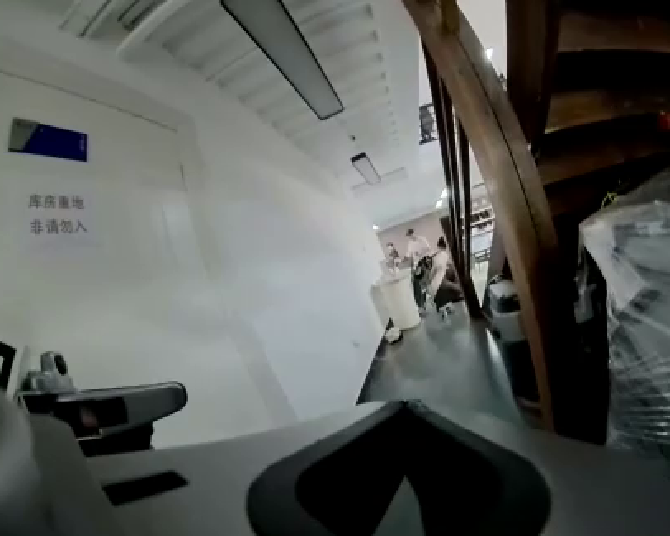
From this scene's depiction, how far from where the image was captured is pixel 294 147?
256.5cm

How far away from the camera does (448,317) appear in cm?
300.1

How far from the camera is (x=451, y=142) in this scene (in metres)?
1.22

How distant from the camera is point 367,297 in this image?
3.12 meters

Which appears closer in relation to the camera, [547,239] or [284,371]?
[547,239]

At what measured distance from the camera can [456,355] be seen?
1.95 metres

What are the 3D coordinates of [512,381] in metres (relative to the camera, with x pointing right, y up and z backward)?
(0.950, -0.642, -1.059)

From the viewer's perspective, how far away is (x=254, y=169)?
1.71 meters

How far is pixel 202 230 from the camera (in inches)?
44.35

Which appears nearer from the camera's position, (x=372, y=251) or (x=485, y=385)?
(x=485, y=385)

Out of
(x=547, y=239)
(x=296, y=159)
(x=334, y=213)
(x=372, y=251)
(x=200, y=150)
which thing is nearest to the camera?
(x=547, y=239)

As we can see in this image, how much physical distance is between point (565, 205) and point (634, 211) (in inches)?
35.97

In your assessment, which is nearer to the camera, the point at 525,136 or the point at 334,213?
the point at 525,136

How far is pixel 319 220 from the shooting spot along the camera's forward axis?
2.54 meters

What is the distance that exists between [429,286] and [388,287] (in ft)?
2.20

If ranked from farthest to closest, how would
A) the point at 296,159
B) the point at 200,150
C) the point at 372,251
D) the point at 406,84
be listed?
the point at 372,251
the point at 296,159
the point at 406,84
the point at 200,150

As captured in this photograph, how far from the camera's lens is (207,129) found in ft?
4.37

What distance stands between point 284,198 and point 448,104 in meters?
1.36

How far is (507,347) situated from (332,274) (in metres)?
1.65

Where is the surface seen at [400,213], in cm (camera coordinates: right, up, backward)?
(140.9, 123.2, -536.0)

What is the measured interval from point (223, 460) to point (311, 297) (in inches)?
70.94

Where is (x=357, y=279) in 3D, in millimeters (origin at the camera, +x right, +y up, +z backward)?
(262, -138, -2997)

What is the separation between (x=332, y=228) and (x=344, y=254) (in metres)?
0.33
